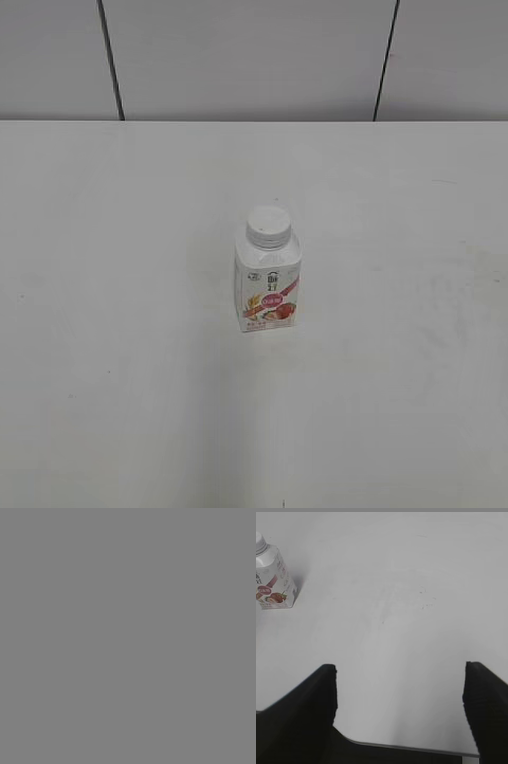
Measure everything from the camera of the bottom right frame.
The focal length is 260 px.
The along-axis distance from the fingertips to the bottle seen at [267, 574] works out to 282 millimetres.
The TCP must translate sideways to align with the bottle seen at [267, 574], by 189 millimetres to the left.
